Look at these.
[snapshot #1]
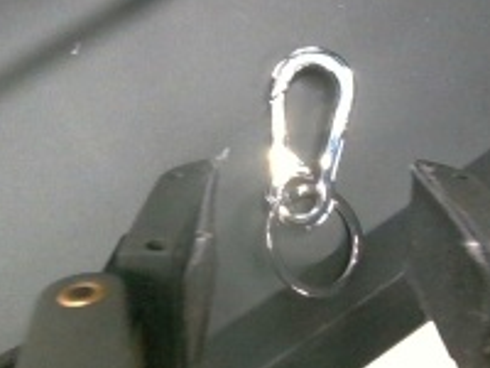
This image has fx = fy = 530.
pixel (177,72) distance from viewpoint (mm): 144
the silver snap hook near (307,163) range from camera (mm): 148
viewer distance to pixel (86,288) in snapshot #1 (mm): 72
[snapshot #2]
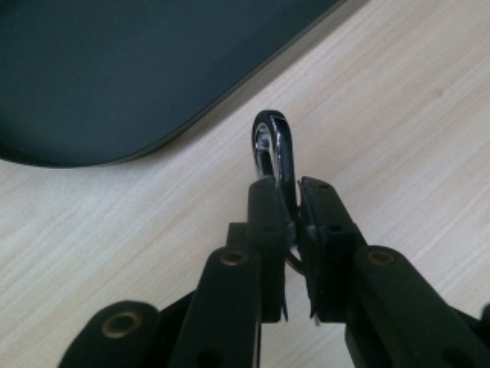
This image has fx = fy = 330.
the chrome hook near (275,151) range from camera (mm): 108
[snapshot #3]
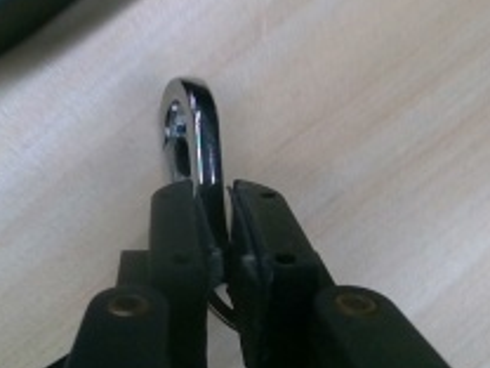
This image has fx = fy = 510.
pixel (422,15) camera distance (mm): 141
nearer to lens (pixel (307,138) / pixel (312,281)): pixel (312,281)
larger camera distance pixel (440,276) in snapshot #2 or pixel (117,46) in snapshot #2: pixel (440,276) in snapshot #2
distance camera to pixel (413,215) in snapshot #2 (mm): 192
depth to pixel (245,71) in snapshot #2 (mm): 175
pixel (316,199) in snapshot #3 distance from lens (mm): 136
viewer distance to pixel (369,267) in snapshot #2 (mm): 69
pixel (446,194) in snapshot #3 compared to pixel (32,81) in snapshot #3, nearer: pixel (32,81) in snapshot #3
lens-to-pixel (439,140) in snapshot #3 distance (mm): 144
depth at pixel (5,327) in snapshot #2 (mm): 173
